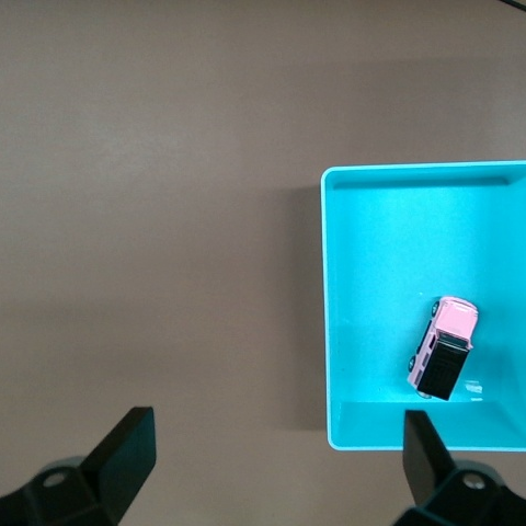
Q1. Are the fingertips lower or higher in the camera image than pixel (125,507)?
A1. higher

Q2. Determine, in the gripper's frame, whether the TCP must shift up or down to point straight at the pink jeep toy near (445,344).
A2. down

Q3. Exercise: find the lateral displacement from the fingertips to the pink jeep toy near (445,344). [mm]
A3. 166 millimetres right

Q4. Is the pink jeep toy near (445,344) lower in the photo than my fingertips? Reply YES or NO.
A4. NO

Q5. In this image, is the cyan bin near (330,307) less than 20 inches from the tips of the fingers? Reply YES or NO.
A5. YES

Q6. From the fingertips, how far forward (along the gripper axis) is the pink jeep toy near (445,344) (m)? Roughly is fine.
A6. 0.31 metres

